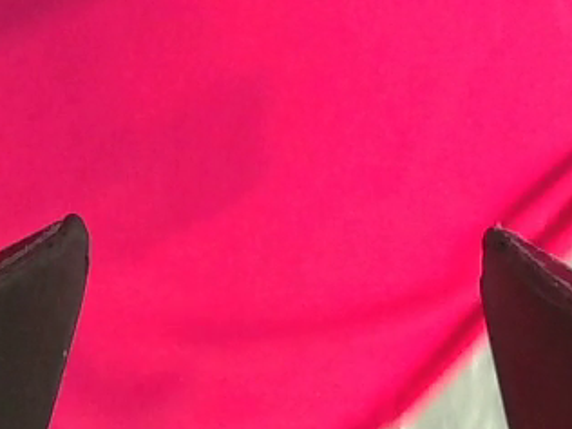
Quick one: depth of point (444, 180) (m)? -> 0.349
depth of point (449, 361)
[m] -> 0.400
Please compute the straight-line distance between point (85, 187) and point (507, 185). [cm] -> 23.0
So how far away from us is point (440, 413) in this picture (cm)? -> 42.2
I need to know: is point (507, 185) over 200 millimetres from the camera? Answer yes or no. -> Yes
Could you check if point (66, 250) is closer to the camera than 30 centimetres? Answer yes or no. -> Yes
